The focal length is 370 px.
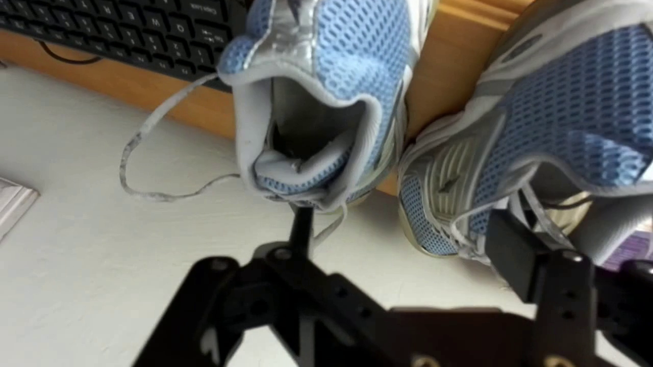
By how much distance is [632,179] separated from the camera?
0.12 m

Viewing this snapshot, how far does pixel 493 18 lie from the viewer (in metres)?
0.20

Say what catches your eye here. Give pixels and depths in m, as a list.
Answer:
- black keyboard (123,31): 0.266 m

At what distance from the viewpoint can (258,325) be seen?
117 mm

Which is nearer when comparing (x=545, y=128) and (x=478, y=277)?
(x=545, y=128)

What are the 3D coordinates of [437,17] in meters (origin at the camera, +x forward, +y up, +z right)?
(0.208, 0.093, 0.060)

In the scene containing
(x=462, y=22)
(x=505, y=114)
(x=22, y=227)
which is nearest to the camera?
(x=505, y=114)

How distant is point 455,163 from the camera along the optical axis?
0.729ft

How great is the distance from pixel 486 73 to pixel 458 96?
0.04 m

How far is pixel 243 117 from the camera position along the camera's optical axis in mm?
186

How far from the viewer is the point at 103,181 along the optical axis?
0.39m

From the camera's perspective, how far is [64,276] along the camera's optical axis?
353mm

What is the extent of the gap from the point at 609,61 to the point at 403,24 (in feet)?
0.26

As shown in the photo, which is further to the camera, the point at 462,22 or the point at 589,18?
the point at 462,22

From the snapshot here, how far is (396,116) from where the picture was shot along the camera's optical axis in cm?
21.5

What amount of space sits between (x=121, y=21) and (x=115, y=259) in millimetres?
223

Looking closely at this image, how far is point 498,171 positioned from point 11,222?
432mm

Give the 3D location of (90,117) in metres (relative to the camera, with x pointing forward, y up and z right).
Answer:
(0.421, 0.076, -0.269)
